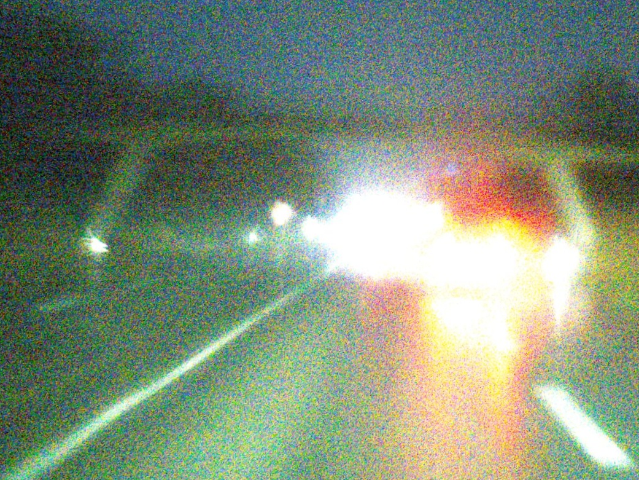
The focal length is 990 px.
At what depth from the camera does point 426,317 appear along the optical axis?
21.4 metres

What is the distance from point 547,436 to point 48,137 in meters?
43.1

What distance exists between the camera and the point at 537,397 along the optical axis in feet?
29.7

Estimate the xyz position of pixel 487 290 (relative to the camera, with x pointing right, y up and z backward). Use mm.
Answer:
(3636, -1052, -21331)

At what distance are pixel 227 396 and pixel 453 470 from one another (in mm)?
2878

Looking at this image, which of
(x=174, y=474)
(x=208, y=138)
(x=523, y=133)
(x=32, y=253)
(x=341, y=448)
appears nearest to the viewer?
(x=174, y=474)

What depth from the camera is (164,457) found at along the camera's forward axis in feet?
22.1

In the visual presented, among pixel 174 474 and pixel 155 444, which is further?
pixel 155 444

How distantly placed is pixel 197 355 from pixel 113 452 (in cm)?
465

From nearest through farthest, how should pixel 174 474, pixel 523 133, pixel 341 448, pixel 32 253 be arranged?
pixel 174 474, pixel 341 448, pixel 32 253, pixel 523 133

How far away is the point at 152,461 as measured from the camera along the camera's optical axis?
666 centimetres

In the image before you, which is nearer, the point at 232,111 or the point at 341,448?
the point at 341,448

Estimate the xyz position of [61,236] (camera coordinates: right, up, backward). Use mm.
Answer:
(-10084, 146, -40316)

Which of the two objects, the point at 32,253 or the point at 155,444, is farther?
the point at 32,253

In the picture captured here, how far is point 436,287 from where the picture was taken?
21.4m

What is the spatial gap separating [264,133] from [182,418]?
129 ft

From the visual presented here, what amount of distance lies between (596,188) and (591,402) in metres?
49.0

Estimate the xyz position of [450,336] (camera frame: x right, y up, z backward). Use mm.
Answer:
(2822, -1991, -21324)

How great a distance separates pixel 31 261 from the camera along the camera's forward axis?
34354 millimetres

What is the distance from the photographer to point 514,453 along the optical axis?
6.82 meters

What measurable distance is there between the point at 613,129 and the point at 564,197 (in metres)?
3.97

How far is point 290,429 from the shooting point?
764cm

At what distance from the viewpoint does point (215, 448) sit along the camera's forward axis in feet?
22.7
